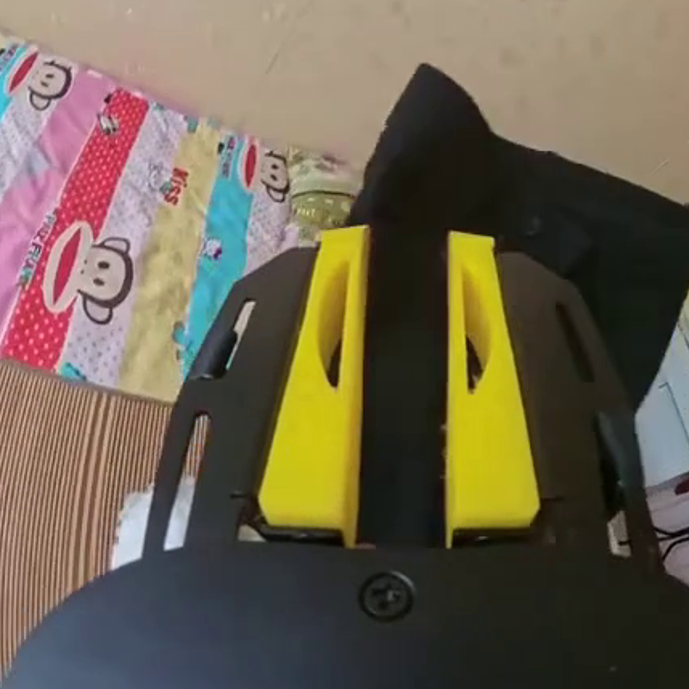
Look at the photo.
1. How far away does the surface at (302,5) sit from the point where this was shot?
approx. 85.3 cm
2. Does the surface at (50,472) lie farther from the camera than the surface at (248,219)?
no
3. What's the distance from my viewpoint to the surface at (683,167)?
approx. 129.7 cm
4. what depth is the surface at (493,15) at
approx. 86.4 cm
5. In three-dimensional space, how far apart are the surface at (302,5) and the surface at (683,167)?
approx. 147.9 cm
